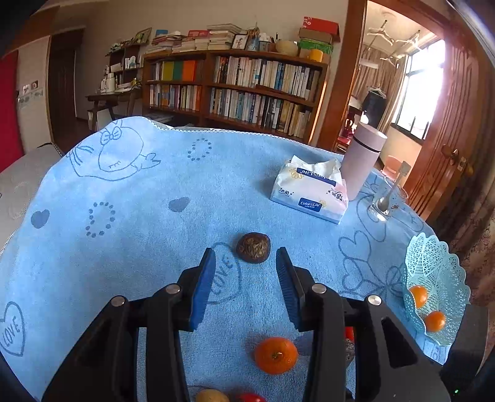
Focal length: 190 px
depth at the small dark brown fruit - 21.9 cm
the small dark brown fruit_width - 4.2 cm
